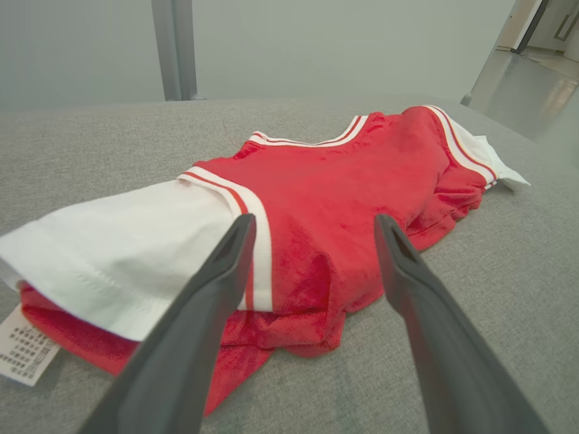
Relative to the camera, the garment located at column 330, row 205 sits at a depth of 7.1 inches.
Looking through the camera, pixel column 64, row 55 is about 20.4 inches away.
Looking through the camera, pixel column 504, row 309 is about 8.0 inches away.
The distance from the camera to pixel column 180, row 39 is 23.0 inches.
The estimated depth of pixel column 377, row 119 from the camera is 13.3 inches.
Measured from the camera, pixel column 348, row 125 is 14.5 inches away.
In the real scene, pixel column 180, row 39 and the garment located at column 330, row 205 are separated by 23.2 inches, point to point.
